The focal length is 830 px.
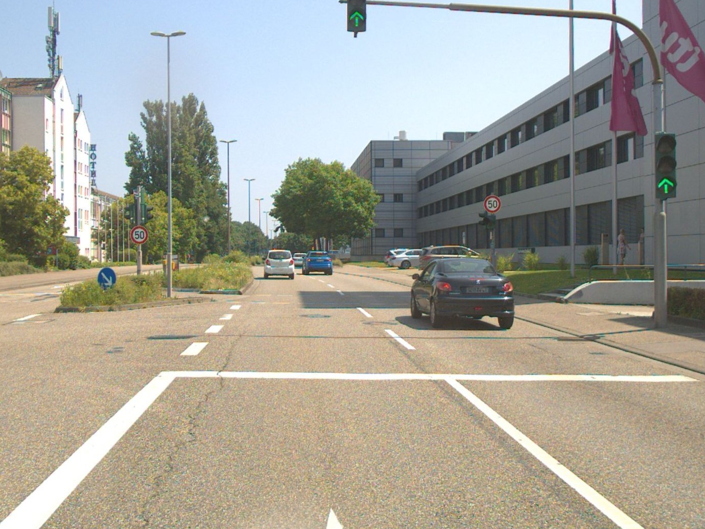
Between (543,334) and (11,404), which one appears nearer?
(11,404)

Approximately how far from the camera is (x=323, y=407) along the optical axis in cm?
813

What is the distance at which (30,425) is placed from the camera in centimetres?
709

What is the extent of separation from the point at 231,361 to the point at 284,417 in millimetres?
3867

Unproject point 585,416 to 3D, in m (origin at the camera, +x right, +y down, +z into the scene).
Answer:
(2.18, 1.36, 7.95)

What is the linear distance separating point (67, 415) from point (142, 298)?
15179mm

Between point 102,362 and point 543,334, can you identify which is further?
point 543,334

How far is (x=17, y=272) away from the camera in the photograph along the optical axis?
55.1m

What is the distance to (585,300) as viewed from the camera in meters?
22.8

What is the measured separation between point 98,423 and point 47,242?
57022 millimetres

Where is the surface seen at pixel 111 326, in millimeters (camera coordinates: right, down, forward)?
(-4884, 1204, 16672)

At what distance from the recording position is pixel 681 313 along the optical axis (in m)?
16.9

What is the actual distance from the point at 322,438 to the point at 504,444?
58.3 inches

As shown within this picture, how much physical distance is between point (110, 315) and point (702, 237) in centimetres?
2101

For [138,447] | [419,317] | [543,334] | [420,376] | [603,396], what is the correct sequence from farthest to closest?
[419,317], [543,334], [420,376], [603,396], [138,447]

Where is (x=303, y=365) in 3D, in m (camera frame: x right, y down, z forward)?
(-0.67, 1.29, 11.15)

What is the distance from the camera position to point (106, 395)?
8.64 metres

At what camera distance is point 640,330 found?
15.8 metres

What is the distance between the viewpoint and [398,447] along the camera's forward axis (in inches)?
262

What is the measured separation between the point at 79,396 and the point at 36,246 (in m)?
54.5

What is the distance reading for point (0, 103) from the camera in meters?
77.4

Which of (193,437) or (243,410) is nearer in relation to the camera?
(193,437)

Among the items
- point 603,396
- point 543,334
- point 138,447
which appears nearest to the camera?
point 138,447
